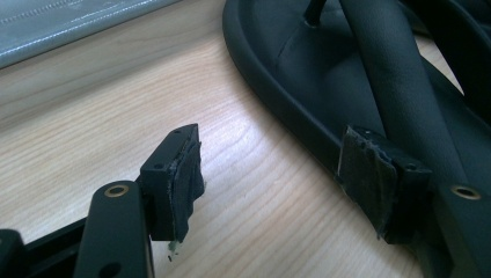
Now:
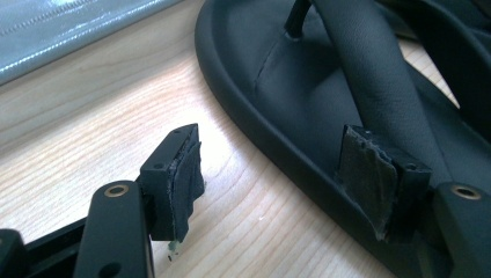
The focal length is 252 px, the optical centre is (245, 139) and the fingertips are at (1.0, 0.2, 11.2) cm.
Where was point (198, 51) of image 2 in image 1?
[225, 31]
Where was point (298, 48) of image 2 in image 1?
[315, 34]
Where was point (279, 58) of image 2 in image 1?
[298, 42]
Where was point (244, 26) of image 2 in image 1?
[268, 12]
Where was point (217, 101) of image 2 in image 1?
[240, 75]
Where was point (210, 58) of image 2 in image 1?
[236, 37]
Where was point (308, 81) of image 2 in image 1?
[324, 64]
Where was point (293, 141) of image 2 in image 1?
[309, 111]
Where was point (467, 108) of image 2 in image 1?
[474, 98]
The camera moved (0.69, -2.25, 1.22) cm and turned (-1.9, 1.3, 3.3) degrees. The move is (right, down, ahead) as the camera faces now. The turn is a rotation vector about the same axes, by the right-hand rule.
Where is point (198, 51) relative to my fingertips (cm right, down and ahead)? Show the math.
Match in image 1: (225, 31)
Lens distortion: small
Corrected for the turn = (225, 31) rotated by (1.9, -1.3, -3.3) degrees = (212, 22)
Shift in y = 22 - 51 = -29 px
Pixels from centre = 22 - 139 = -117 px
Depth = (focal length * move down - pixels from centre * move ahead) / shift = (252 * (-2.25) - (-117) * 1.22) / (-29) = (-567 - (-142.74)) / (-29) = -424.26 / (-29) = 14.6 cm
Right of the camera = (x - centre x) * depth / focal length = (198 - 245) * 14.6 / 252 = -2.7 cm
Down from the camera = (y - centre y) * depth / focal length = (51 - 139) * 14.6 / 252 = -5.1 cm
Offset = (right, down, depth) - fingertips = (-2.7, -5.1, 14.6) - (1.0, 0.2, 11.2) = (-3.7, -5.3, 3.4) cm
Is that point where the fingertips would close? no
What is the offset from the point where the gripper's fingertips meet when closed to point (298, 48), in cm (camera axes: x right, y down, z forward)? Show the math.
Match in image 1: (315, 34)
Lens distortion: small
Corrected for the turn = (315, 34) rotated by (1.9, -1.3, -3.3) degrees = (303, 21)
Shift in y = 21 - 48 = -27 px
Pixels from centre = 21 - 139 = -118 px
Depth = (focal length * move down - pixels from centre * move ahead) / shift = (252 * (-2.25) - (-118) * 1.22) / (-27) = (-567 - (-143.96)) / (-27) = -423.04 / (-27) = 15.7 cm
Right of the camera = (x - centre x) * depth / focal length = (298 - 245) * 15.7 / 252 = 3.3 cm
Down from the camera = (y - centre y) * depth / focal length = (48 - 139) * 15.7 / 252 = -5.7 cm
Offset = (right, down, depth) - fingertips = (3.3, -5.7, 15.7) - (1.0, 0.2, 11.2) = (2.3, -5.9, 4.5) cm
Is that point where the fingertips would close? no
